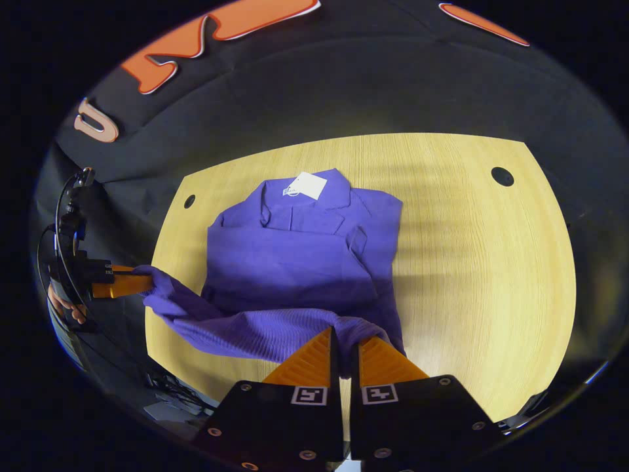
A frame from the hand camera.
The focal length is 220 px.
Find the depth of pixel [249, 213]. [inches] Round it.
18
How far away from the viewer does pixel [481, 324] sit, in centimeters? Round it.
22
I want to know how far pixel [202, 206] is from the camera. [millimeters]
571
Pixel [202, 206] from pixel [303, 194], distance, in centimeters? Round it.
35
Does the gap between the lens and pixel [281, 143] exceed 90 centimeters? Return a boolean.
False
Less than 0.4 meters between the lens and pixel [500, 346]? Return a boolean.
True
